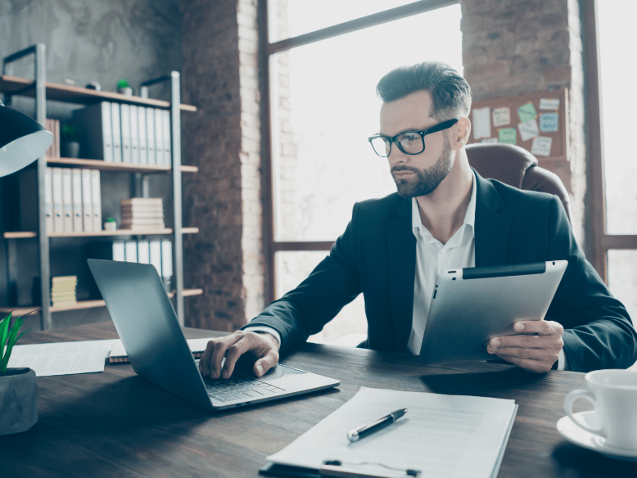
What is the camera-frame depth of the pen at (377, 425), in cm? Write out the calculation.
Edges: (347, 438), (407, 410)
Real span across the line of sight ≈ 7.9 cm
Span in pixels = √((407 − 347)² + (438 − 410)²) = 66 px
Focal length ≈ 590 px
Depth = focal length × real span ÷ span in pixels = 590 × 7.9 ÷ 66 = 70.6 cm
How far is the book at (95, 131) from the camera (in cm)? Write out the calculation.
Edges: (102, 101), (105, 160)
Real span across the line of sight ≈ 33.4 cm
Span in pixels = √((105 − 102)² + (160 − 101)²) = 59 px
Depth = focal length × real span ÷ span in pixels = 590 × 33.4 ÷ 59 = 334.0 cm
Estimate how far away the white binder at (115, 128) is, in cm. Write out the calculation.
Edges: (114, 102), (117, 162)
Real span across the line of sight ≈ 33.7 cm
Span in pixels = √((117 − 114)² + (162 − 102)²) = 60 px
Depth = focal length × real span ÷ span in pixels = 590 × 33.7 ÷ 60 = 331.4 cm
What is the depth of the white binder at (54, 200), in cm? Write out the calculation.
Edges: (53, 167), (54, 232)
Real span across the line of sight ≈ 34.3 cm
Span in pixels = √((54 − 53)² + (232 − 167)²) = 65 px
Depth = focal length × real span ÷ span in pixels = 590 × 34.3 ÷ 65 = 311.3 cm
